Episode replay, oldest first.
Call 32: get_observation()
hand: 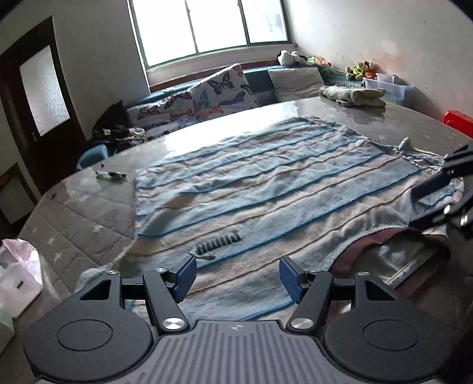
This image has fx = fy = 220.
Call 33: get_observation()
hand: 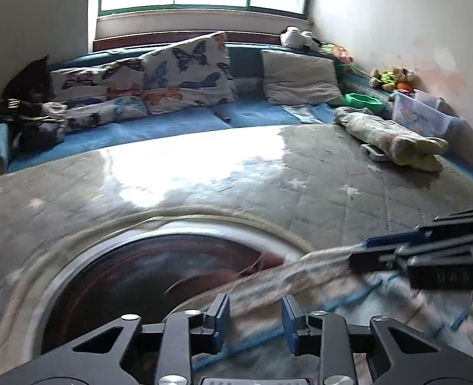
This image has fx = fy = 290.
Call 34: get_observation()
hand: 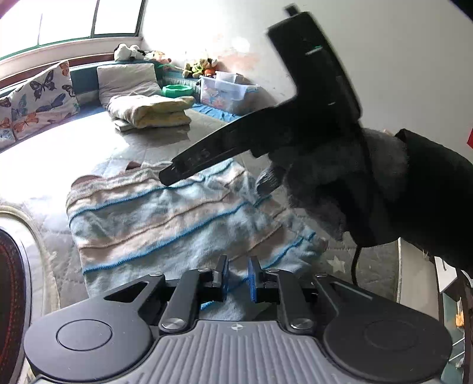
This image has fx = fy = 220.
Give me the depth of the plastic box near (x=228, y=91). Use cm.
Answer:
149.8 cm
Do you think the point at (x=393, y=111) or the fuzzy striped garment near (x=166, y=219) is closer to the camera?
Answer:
the fuzzy striped garment near (x=166, y=219)
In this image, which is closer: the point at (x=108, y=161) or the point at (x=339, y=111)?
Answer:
the point at (x=339, y=111)
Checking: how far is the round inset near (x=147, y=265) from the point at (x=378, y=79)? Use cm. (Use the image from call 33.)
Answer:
210.4 cm
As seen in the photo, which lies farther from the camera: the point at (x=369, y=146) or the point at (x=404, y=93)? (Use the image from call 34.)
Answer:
the point at (x=404, y=93)
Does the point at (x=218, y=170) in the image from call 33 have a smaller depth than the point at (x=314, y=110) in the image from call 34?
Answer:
no
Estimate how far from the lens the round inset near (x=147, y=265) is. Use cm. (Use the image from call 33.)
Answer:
23.1 cm
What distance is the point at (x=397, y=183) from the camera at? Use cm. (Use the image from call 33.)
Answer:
37.4 cm
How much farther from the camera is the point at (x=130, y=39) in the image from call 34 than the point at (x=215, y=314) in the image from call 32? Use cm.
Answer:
174.1 cm
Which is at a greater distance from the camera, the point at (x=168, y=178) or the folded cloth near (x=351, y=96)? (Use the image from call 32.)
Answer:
the folded cloth near (x=351, y=96)
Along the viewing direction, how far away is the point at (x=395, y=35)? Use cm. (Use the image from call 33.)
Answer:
166.2 cm
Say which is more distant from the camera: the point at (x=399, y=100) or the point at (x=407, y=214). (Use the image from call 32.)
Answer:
the point at (x=399, y=100)
